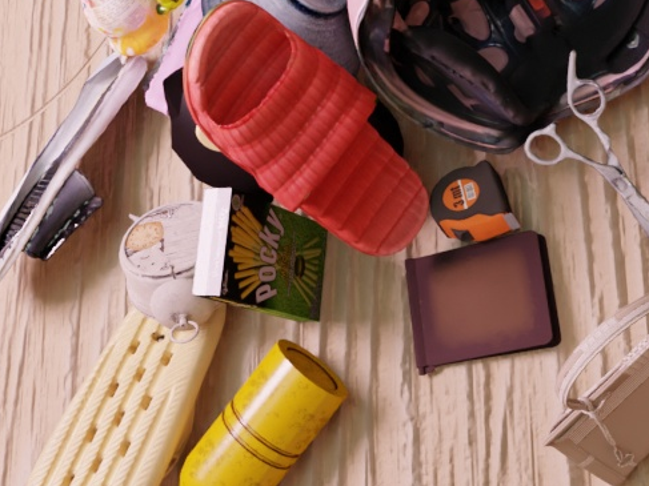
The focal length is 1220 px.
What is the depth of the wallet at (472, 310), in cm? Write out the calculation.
Opposite edges: (410, 315), (552, 285)
True span ~ 11.1 cm
Span in pixels = sqrt((552 - 410)**2 + (315 - 285)**2) = 145 px
Distance = focal length * true span / span in pixels = 1220 * 11.1 / 145 = 93.4 cm
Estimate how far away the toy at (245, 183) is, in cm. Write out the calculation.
Opposite edges: (166, 111), (404, 152)
True span ~ 19.3 cm
Span in pixels = sqrt((404 - 166)**2 + (152 - 111)**2) = 242 px
Distance = focal length * true span / span in pixels = 1220 * 19.3 / 242 = 97.3 cm
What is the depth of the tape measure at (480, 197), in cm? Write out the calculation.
Opposite edges: (432, 217), (505, 188)
True span ~ 6.0 cm
Span in pixels = sqrt((505 - 432)**2 + (217 - 188)**2) = 79 px
Distance = focal length * true span / span in pixels = 1220 * 6.0 / 79 = 92.7 cm
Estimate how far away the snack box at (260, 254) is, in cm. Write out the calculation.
Opposite edges: (197, 241), (324, 273)
True span ~ 10.2 cm
Span in pixels = sqrt((324 - 197)**2 + (273 - 241)**2) = 131 px
Distance = focal length * true span / span in pixels = 1220 * 10.2 / 131 = 95.0 cm
